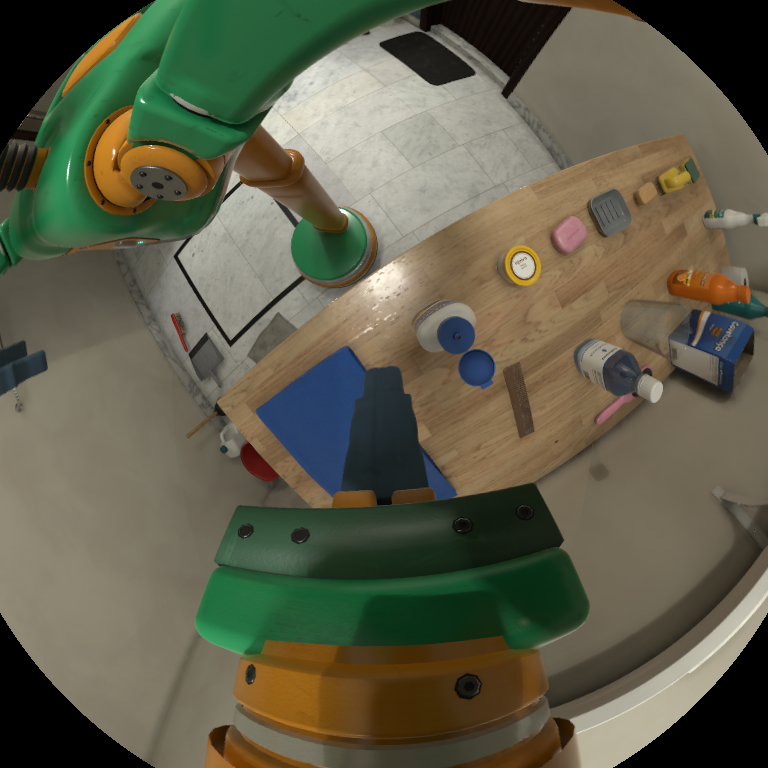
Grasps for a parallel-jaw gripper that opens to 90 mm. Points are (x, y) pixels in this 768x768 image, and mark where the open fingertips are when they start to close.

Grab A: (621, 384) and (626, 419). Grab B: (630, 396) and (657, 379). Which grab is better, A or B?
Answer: B

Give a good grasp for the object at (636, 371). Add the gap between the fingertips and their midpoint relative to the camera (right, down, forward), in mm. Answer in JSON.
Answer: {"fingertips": [[636, 400], [649, 368]], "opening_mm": 59, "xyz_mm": [425, 1, 296]}

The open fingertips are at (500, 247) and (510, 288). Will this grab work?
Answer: Yes

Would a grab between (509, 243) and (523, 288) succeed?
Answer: Yes

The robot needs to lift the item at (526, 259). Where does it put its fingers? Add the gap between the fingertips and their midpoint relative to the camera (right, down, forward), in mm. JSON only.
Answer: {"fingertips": [[510, 242], [520, 290]], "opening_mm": 89, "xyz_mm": [232, -207, 405]}

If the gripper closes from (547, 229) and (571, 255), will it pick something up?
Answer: Yes

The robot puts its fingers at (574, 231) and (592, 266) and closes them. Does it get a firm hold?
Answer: No

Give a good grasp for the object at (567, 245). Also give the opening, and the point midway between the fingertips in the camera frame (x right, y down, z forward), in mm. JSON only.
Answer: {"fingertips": [[554, 217], [577, 250]], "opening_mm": 81, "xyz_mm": [355, -291, 383]}

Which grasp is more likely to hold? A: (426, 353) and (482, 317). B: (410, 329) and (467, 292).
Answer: A

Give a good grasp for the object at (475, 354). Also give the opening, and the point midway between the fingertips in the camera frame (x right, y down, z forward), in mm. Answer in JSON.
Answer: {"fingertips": [[442, 359], [483, 333]], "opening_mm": 56, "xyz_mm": [90, -42, 294]}

